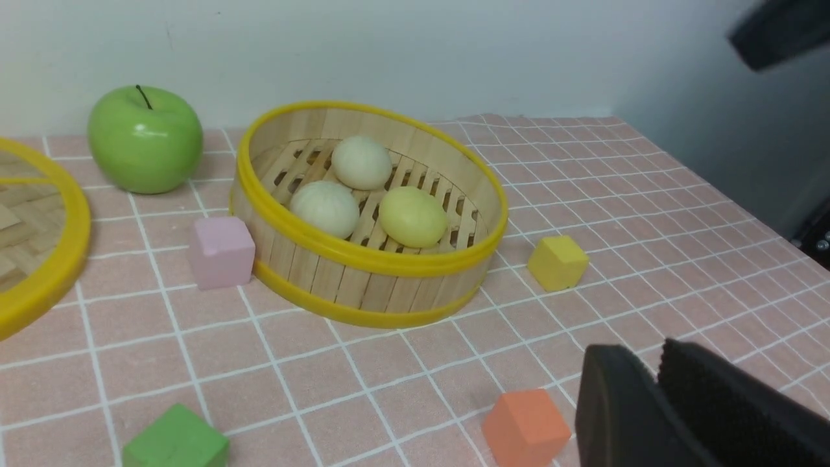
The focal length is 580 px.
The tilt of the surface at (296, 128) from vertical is 0°.
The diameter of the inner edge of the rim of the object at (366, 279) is 8.4 inches.
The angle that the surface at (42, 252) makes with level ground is 13°.
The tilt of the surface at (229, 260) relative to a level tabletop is 87°.
